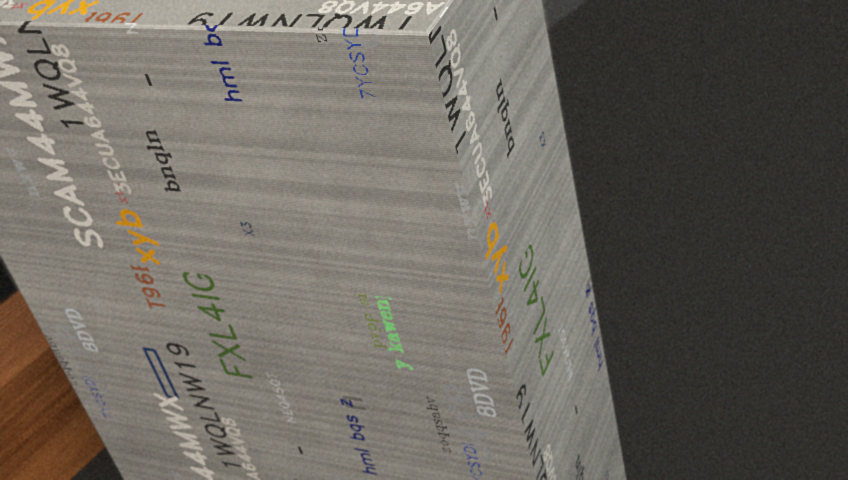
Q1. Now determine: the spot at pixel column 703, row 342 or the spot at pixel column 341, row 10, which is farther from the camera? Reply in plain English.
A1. The spot at pixel column 703, row 342 is the more distant one.

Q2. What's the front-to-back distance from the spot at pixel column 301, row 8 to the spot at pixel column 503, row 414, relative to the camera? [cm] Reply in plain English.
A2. 5.1 centimeters behind.

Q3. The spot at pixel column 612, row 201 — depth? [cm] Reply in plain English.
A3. Approximately 54.2 centimeters.

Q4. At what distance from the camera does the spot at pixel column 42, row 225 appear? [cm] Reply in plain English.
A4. Estimated at 34.5 centimeters.

